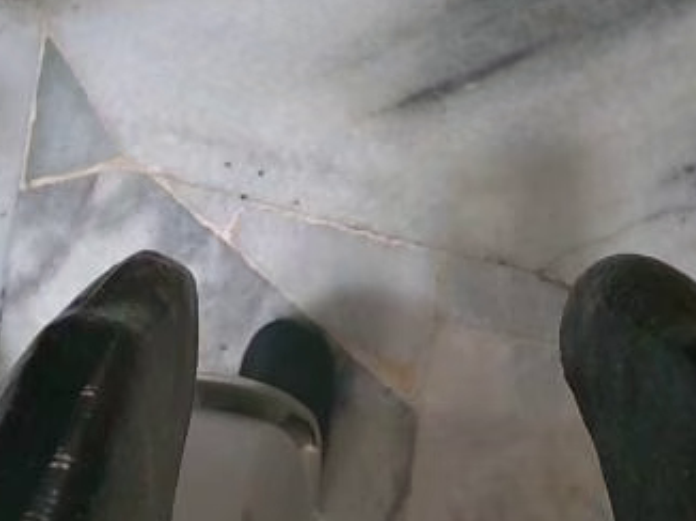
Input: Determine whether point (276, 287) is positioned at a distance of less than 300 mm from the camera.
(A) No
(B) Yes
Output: (A) No
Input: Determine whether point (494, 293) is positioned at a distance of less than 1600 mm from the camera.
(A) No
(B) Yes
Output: (B) Yes
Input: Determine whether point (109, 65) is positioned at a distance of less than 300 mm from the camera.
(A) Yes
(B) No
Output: (B) No
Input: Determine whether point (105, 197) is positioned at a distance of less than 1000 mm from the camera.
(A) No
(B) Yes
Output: (B) Yes
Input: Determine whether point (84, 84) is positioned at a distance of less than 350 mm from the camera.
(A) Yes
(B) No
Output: (B) No
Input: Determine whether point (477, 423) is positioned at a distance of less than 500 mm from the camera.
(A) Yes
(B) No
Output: (B) No
